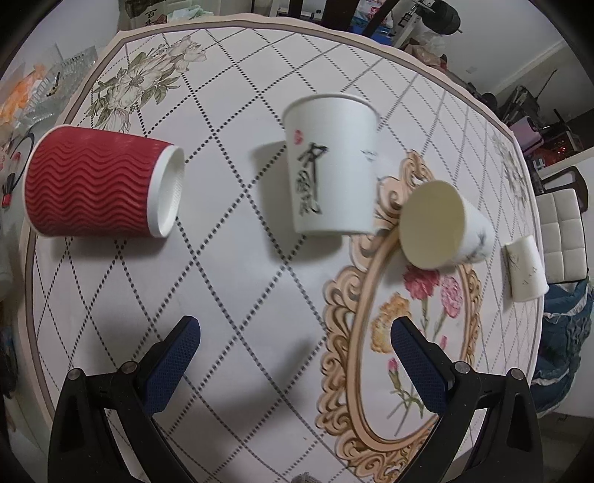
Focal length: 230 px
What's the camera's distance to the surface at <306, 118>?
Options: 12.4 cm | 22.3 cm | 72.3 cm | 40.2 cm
12.4 cm
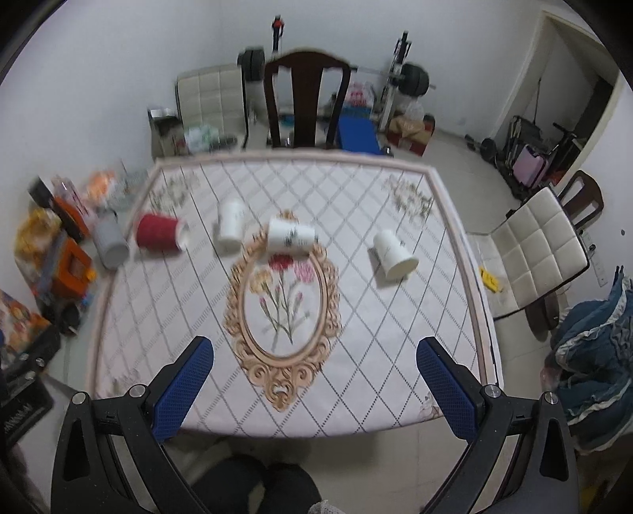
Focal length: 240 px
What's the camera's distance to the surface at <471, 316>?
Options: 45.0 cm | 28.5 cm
45.0 cm
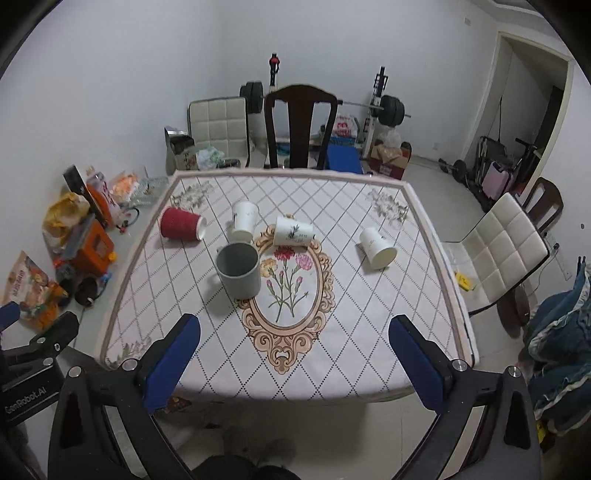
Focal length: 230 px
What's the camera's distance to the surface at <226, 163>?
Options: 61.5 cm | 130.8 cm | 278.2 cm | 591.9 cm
130.8 cm
